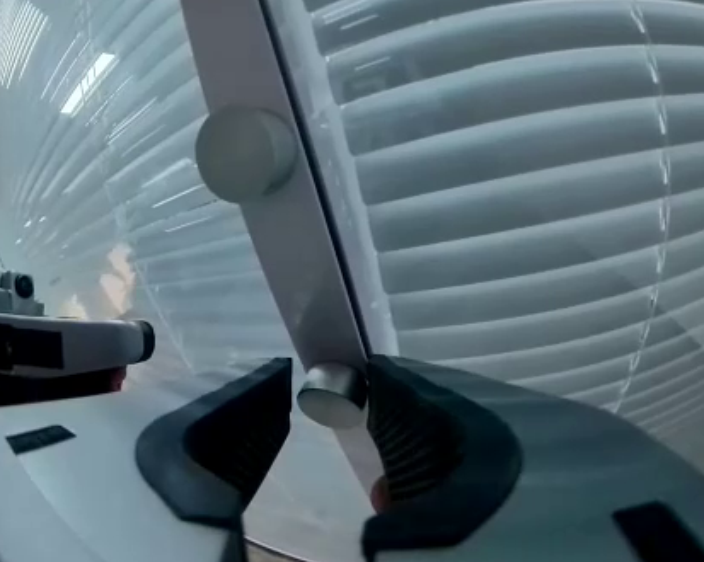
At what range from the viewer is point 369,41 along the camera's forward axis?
0.064m

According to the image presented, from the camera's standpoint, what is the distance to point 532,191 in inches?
3.12

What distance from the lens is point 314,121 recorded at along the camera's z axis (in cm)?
8.4

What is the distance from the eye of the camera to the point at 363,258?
0.114 metres

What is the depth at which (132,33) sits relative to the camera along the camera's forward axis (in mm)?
74

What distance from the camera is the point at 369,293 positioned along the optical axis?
122 mm

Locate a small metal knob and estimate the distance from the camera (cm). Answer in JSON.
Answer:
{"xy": [326, 395], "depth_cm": 10.4}

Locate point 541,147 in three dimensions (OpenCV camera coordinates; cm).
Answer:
(6.7, -4.3, 7.1)

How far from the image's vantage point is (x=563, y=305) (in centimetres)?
9.6

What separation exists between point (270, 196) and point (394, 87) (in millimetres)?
58

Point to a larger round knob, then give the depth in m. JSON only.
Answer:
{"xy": [246, 150], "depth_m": 0.064}

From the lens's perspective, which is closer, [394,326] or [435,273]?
[435,273]

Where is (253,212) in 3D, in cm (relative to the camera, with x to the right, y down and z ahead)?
(-3.5, -2.4, 8.5)

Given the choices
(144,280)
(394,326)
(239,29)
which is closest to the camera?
(239,29)

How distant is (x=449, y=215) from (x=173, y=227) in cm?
15.5

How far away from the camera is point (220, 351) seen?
7.07 inches

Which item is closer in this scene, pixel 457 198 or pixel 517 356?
pixel 457 198

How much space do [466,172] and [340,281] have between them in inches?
2.32

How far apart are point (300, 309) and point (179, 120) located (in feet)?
0.378
